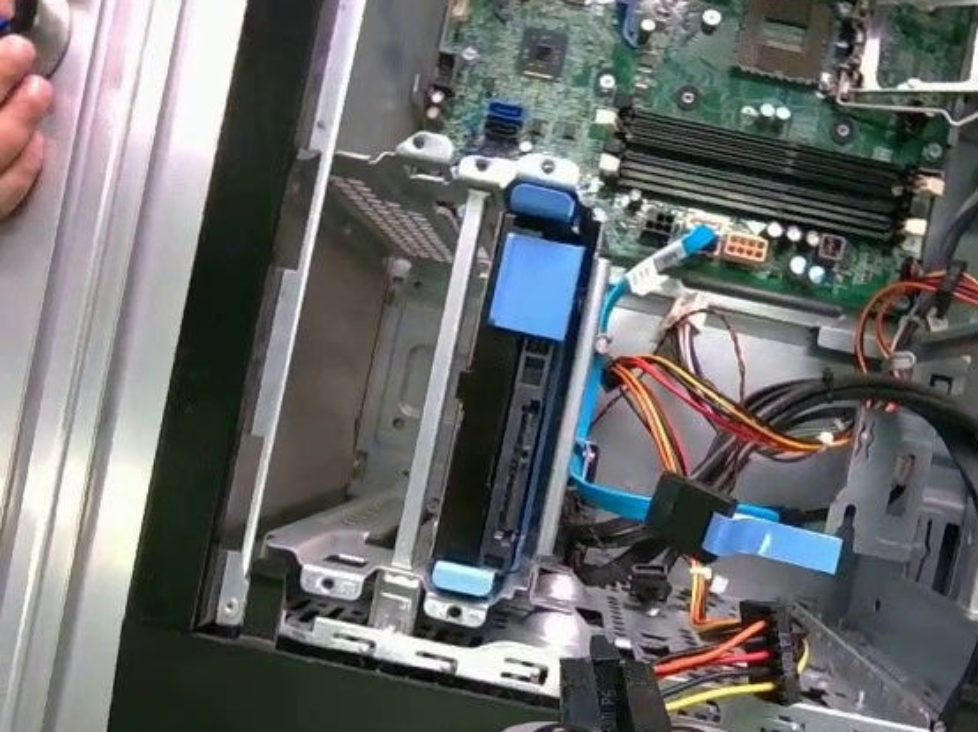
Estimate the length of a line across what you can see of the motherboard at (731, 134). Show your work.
Actual size ≈ 24.6 cm
Endpoints: (425, 94), (943, 162)
Size in the image = √((943 - 425)² + (162 - 94)²) = 522 px
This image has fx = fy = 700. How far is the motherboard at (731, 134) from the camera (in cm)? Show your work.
Distance = focal length × actual size / size in the image = 700 × 24.6 / 522 = 33.0 cm
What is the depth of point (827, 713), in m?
0.180
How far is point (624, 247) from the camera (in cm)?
33.0
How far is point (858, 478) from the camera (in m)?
0.287
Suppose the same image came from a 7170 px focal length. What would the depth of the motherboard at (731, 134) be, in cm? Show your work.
Distance = focal length × actual size / size in the image = 7170 × 24.6 / 522 = 337.9 cm
